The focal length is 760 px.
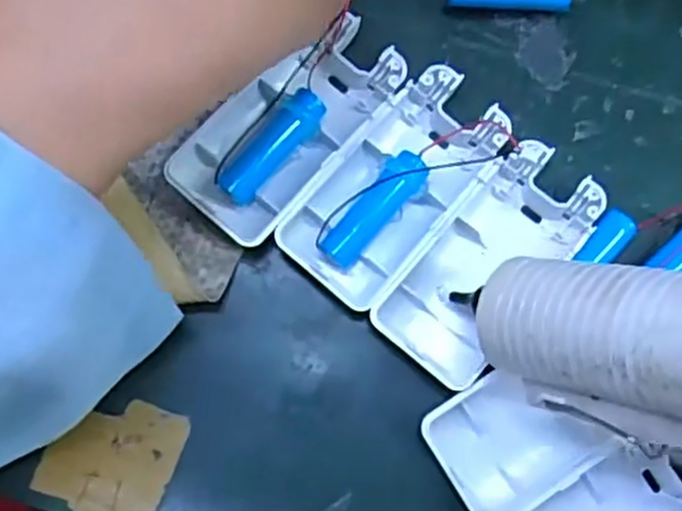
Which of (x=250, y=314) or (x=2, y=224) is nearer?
(x=2, y=224)

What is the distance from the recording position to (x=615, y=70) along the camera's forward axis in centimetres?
30.1

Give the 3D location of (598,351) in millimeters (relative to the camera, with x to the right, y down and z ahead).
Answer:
(71, 26, 204)

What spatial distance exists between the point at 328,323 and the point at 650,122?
0.152m

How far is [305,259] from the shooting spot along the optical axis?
0.913 ft

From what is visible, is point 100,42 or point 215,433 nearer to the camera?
point 100,42

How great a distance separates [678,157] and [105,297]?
22.2 cm

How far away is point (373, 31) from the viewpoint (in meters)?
0.301

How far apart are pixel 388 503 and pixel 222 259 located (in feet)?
0.352

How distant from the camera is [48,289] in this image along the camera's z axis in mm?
195

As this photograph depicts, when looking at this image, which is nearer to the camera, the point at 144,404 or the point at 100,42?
the point at 100,42

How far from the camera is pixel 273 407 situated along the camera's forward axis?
0.904ft

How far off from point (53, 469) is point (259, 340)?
82mm

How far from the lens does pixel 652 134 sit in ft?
0.974

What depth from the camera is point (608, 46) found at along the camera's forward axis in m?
0.304

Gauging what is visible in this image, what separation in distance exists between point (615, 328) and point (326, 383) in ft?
0.376

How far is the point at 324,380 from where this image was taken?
27.8 centimetres

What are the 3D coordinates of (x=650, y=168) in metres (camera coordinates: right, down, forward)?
(0.123, -0.035, 0.295)

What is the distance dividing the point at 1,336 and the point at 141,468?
0.098 metres

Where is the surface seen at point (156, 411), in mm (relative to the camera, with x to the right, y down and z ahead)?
(-66, 56, 275)

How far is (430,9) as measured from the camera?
305 millimetres
